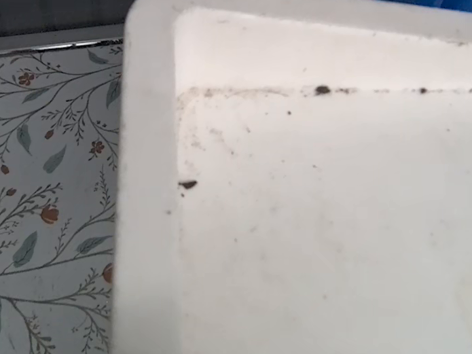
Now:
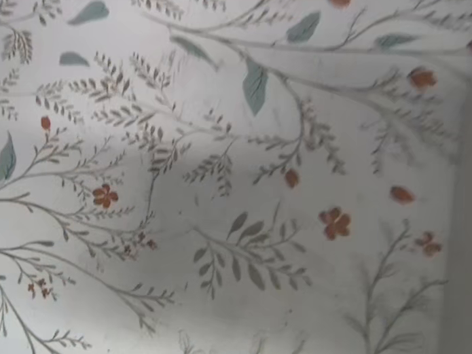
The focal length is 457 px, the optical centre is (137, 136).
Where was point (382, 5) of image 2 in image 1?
[80, 214]
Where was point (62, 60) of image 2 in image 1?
out of view
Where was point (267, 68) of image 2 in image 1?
[0, 296]
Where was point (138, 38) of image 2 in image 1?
out of view
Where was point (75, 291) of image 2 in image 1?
out of view
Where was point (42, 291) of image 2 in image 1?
out of view
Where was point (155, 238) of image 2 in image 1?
out of view
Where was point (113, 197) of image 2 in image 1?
out of view
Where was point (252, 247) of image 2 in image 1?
out of view
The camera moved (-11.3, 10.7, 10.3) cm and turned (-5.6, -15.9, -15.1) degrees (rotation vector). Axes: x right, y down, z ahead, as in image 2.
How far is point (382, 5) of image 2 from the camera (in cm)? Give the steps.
Same point in image 1: (80, 214)
Lens distortion: small, but non-square pixels can throw off triangulation
Depth by eye ≈ 30.7 cm
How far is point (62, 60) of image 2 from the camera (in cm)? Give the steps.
Same point in image 1: out of view, so can't triangulate
Depth by eye ≈ 32.8 cm
